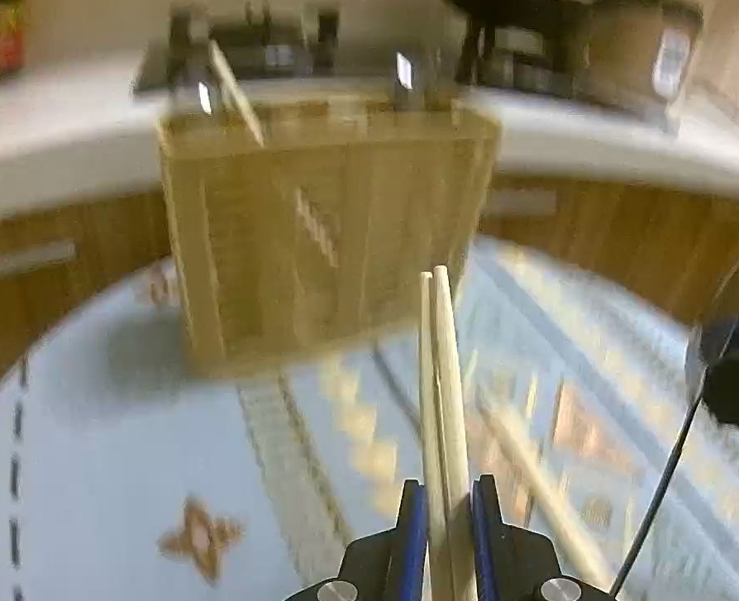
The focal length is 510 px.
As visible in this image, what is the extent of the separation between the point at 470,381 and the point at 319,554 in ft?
0.474

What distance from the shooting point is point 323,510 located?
227mm

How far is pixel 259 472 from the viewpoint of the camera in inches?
9.50

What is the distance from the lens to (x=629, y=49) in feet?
2.785

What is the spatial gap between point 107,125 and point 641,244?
0.661 metres

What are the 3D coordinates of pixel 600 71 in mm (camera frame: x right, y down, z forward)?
(457, -499, 913)

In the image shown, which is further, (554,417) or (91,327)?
(91,327)

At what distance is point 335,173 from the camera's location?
0.238 meters

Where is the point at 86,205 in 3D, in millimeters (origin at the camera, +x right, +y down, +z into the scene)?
(-220, -79, 345)

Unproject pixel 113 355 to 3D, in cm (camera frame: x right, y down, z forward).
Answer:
(-16.7, 2.9, 29.8)

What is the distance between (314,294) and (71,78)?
0.482 meters

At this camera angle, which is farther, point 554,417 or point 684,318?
point 684,318

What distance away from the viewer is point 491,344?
1.095 feet

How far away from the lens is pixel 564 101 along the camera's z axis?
588 mm

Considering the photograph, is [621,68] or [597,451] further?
[621,68]

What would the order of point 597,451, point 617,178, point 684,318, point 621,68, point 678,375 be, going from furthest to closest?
point 621,68 > point 684,318 > point 617,178 > point 678,375 > point 597,451

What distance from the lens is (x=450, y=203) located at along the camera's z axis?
0.286m

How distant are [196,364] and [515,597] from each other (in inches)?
9.72

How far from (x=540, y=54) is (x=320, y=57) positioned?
1.132 feet

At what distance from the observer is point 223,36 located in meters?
0.556

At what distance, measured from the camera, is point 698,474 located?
9.96 inches

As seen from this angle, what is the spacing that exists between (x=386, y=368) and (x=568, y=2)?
0.589m

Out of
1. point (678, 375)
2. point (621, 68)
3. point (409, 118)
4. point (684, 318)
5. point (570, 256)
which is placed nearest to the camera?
point (409, 118)
